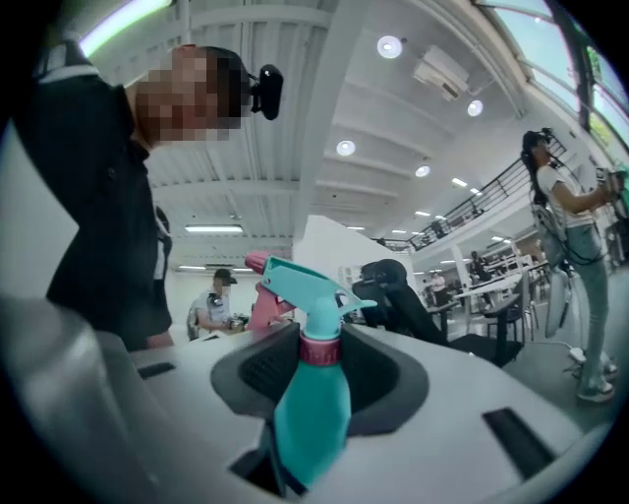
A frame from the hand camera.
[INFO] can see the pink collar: yes
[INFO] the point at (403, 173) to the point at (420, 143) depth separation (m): 1.3
